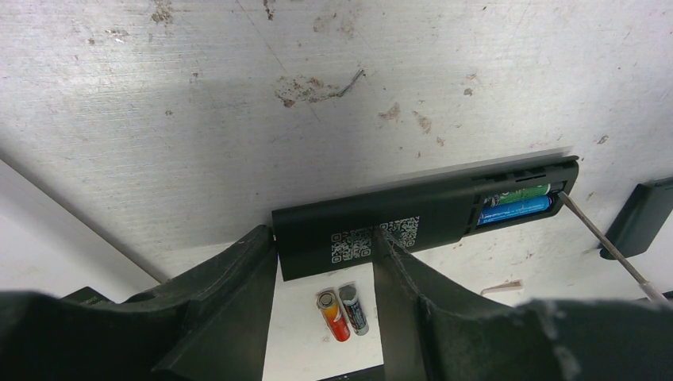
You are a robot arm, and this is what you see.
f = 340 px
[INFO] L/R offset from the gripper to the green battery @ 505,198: 0.087 metres right.
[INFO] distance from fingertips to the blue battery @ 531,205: 0.109 metres.
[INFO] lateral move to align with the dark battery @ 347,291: 0.012 metres right.
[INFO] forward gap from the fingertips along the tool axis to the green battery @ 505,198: 0.022 metres.
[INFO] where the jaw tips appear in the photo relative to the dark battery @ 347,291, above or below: Above.
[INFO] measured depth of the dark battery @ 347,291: 0.192 metres.
